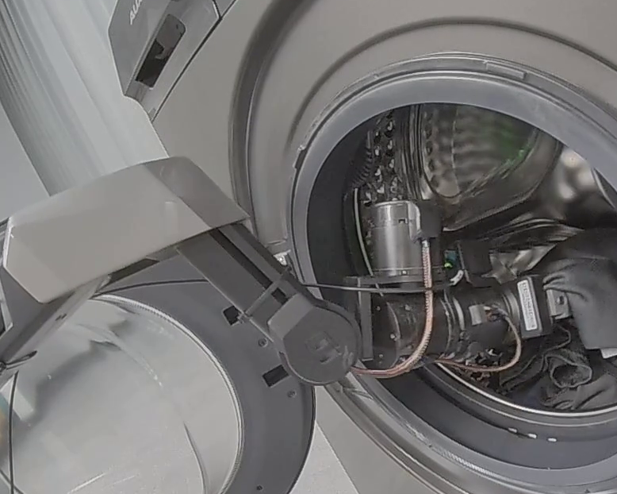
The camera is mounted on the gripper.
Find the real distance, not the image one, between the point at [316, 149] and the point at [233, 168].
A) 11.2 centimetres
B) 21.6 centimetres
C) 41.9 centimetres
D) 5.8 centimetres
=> A)
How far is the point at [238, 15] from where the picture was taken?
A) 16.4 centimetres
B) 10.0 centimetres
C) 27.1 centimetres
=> C)
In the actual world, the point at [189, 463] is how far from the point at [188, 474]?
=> 1.6 centimetres
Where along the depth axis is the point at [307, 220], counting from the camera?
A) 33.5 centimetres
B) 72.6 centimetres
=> A)
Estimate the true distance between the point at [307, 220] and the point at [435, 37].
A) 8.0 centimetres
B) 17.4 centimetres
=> B)
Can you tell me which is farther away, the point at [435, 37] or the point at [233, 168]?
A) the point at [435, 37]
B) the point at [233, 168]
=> B)
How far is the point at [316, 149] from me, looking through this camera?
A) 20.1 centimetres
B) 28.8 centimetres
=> B)
